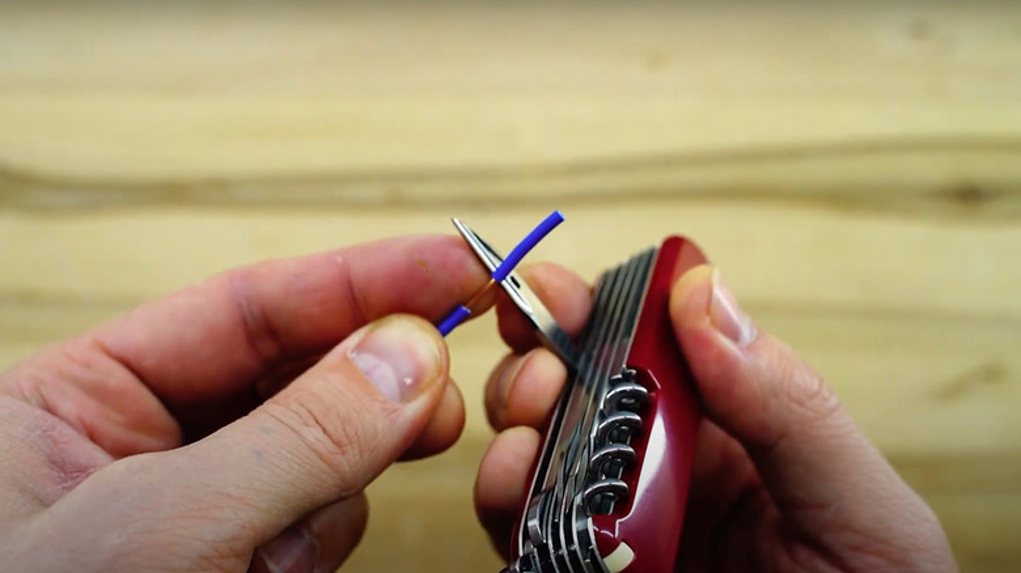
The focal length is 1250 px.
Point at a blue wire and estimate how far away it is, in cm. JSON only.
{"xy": [505, 267], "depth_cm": 23.9}
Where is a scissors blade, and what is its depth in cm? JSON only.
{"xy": [524, 298], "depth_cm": 24.2}
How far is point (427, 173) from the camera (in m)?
0.329
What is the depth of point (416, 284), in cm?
25.2
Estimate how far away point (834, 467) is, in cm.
23.6
